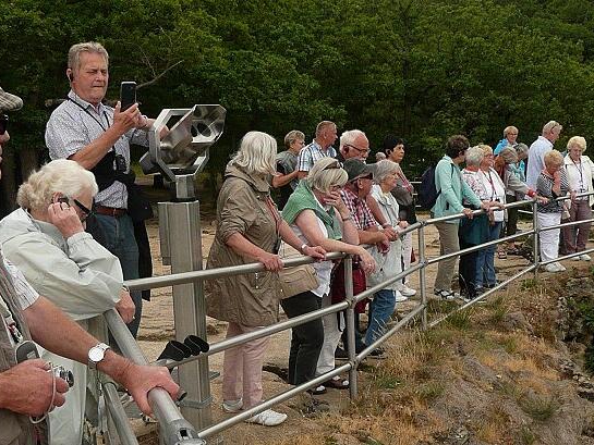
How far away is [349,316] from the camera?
5.72 meters

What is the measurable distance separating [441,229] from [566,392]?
92.3 inches

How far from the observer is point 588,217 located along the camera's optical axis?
11.1 m

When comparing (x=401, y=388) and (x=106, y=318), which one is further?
(x=401, y=388)

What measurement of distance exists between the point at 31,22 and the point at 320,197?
1446 centimetres

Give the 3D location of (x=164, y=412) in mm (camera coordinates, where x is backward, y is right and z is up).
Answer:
(-2041, -326, -468)

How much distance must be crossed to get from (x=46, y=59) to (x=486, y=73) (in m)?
16.1

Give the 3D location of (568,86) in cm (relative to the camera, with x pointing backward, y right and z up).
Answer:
(-3098, 1013, 509)

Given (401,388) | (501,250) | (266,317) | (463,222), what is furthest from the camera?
(501,250)

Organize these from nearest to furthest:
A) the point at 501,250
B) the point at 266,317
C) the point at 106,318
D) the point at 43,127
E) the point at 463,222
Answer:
the point at 106,318
the point at 266,317
the point at 463,222
the point at 501,250
the point at 43,127

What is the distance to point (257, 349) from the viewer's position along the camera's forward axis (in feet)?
16.8

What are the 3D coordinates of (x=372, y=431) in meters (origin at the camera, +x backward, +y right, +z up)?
(-5.29, 0.48, -1.33)

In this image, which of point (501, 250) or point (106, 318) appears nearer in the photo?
point (106, 318)

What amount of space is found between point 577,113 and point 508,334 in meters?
24.9

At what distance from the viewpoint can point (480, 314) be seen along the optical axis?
8.45m

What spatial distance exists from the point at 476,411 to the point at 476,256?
10.5ft

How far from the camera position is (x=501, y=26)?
115ft

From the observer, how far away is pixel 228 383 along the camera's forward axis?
523 cm

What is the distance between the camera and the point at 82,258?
3108mm

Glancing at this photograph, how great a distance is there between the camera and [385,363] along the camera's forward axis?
6.49 metres

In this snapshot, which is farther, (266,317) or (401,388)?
(401,388)

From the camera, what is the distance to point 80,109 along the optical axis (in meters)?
4.48

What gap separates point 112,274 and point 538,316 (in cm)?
702
